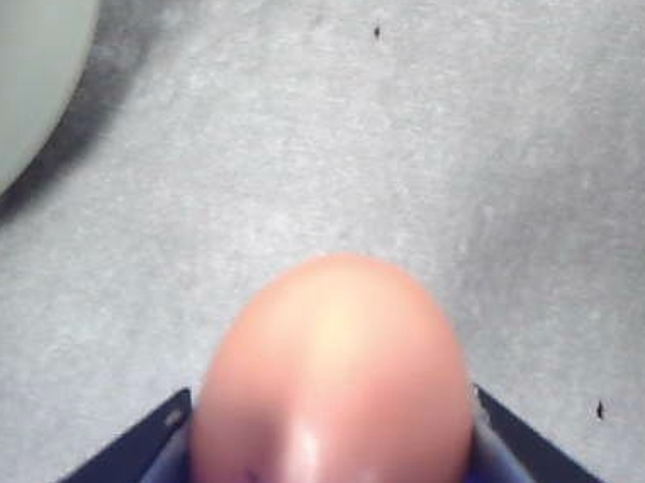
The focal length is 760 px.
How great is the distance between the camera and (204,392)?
11.7 cm

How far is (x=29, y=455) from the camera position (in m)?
0.28

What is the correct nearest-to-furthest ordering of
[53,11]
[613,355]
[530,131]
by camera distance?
[53,11]
[613,355]
[530,131]

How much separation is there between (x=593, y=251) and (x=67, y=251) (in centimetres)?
19.9

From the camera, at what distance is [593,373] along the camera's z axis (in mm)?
270

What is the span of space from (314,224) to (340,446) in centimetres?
19.6

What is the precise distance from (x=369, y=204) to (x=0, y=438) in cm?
16.3

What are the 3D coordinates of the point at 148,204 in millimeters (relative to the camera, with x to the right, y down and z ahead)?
(-68, -15, 300)

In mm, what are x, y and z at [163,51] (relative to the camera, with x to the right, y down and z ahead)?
(-64, -77, 314)

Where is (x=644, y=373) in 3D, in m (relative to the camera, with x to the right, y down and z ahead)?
(0.113, 0.047, 0.269)

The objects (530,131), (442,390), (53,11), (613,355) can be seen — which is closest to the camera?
(442,390)

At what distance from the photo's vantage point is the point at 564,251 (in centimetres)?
28.1

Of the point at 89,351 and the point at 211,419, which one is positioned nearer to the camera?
the point at 211,419

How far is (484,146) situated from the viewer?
0.29 m

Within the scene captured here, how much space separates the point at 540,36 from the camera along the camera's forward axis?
300 mm

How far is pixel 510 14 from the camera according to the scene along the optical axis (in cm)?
30.3

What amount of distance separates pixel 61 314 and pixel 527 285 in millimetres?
175

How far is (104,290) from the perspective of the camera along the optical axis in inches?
11.58

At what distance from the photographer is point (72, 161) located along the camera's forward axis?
1.007ft

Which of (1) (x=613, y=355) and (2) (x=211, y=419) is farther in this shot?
(1) (x=613, y=355)

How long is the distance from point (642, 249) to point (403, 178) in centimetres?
9.1

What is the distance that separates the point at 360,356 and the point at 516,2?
237mm

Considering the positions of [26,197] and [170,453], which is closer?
[170,453]
